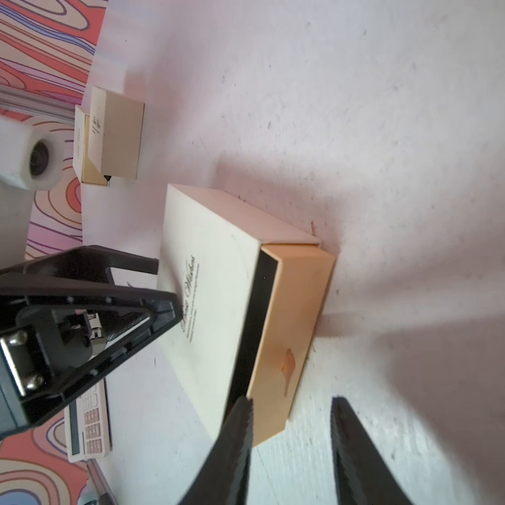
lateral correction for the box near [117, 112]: Left: 18.4 centimetres
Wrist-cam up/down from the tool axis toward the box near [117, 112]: Up
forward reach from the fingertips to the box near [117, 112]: 26.0 centimetres
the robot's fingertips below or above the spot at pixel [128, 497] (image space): Above
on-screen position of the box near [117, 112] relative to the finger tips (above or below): Above
